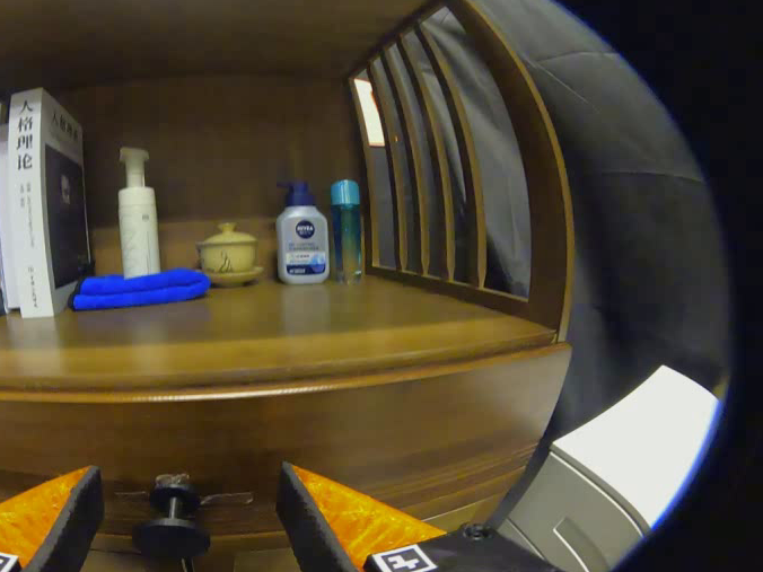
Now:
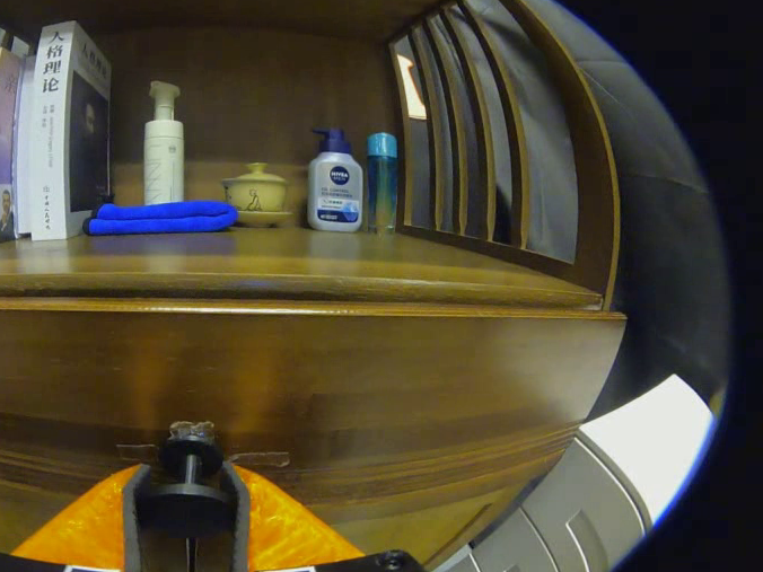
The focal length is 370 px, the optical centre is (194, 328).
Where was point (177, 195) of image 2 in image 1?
[153, 263]
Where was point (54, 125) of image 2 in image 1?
[32, 204]
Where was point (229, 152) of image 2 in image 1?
[200, 208]
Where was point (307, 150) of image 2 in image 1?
[275, 200]
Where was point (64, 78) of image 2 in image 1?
[37, 154]
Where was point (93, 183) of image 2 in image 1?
[73, 253]
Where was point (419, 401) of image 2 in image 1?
[376, 457]
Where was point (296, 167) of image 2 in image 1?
[265, 220]
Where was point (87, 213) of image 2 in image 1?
[71, 288]
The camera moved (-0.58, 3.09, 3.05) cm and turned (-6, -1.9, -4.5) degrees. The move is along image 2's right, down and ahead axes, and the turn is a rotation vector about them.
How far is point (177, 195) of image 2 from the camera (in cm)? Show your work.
Match in image 1: (153, 263)
Lens distortion: too large to triangulate
Estimated depth ≈ 36.5 cm
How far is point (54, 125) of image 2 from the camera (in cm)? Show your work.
Match in image 1: (32, 204)
Lens distortion: too large to triangulate
Estimated depth ≈ 26.0 cm
